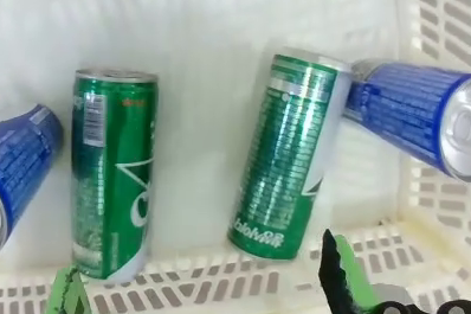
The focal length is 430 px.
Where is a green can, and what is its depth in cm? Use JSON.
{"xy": [115, 101], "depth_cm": 23.4}
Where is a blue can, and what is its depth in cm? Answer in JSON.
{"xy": [451, 119], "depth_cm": 16.5}
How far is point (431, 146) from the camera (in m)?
0.17
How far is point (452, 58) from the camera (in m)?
0.22
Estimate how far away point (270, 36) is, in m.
0.28
